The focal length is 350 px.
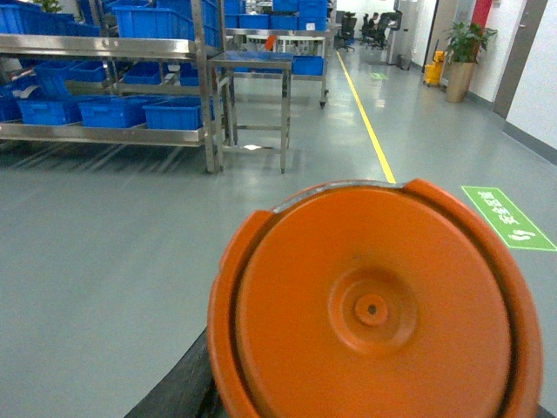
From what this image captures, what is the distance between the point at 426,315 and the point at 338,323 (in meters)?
0.018

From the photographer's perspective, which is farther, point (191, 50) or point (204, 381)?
point (191, 50)

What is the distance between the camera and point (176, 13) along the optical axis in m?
2.015

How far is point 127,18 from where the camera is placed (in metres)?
1.970

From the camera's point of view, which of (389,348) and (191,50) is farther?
(191,50)

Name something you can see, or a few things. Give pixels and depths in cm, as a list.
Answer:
- round orange cap (374, 308): 7.6 cm

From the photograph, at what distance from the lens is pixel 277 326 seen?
2.94 inches

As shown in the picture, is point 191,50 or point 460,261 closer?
point 460,261

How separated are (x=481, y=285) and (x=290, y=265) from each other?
0.129 ft

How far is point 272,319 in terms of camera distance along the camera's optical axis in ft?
0.247

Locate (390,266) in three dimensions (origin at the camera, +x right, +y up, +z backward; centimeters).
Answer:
(2.3, -1.1, -7.8)

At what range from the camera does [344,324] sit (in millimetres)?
77

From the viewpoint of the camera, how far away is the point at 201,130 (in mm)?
2362

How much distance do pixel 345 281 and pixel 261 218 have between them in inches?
0.94

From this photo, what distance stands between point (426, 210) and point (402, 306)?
0.021m

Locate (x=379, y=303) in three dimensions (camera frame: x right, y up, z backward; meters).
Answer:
(0.020, -0.019, -0.076)

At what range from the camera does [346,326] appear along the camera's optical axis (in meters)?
0.076

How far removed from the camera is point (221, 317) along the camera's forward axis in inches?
2.93
